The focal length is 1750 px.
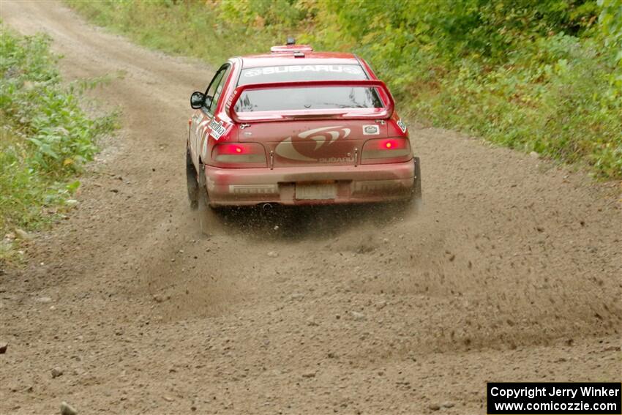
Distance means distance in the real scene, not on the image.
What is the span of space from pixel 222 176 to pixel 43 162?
8.31 m

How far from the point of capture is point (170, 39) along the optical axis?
184 ft

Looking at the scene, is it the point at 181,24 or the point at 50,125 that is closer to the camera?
the point at 50,125

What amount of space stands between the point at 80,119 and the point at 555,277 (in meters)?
16.9

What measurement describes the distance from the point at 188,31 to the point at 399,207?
40739mm

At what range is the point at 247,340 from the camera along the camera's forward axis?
36.6 feet

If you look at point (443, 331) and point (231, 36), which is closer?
point (443, 331)

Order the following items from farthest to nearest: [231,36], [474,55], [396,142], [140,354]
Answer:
[231,36] > [474,55] > [396,142] > [140,354]

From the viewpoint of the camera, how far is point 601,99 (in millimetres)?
21672

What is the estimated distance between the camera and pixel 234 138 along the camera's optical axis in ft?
49.5

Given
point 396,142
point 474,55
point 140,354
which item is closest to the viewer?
point 140,354

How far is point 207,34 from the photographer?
54375 mm

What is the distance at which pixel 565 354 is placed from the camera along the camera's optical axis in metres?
9.97

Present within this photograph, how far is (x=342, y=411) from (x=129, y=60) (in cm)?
4191

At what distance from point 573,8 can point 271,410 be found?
20937mm

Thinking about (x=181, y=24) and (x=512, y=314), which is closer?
(x=512, y=314)

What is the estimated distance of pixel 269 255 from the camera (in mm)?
15164

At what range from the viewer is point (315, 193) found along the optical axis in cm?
1527

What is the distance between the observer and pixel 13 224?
61.4 feet

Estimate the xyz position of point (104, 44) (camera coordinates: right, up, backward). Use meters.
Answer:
(-6.67, 5.26, -56.44)

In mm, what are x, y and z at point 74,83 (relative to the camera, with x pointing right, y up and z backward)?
(-5112, 2686, -37781)

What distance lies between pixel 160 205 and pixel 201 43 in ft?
110

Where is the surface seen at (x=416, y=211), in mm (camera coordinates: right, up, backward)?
(966, -40, -16094)
